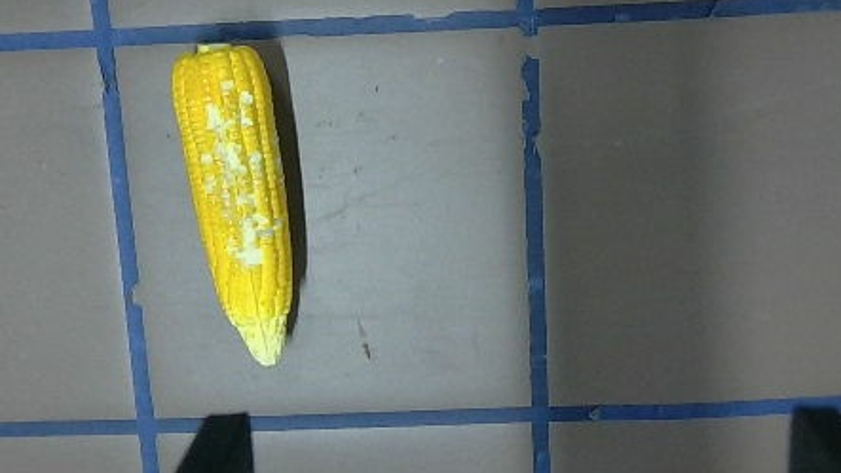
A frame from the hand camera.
1. fingertips to the corn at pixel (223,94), forward component along the tool axis only, in mm? Number only.
295
2. How far should you strafe to line up with the corn, in mm? Number only. Use signs: + is right.
-129
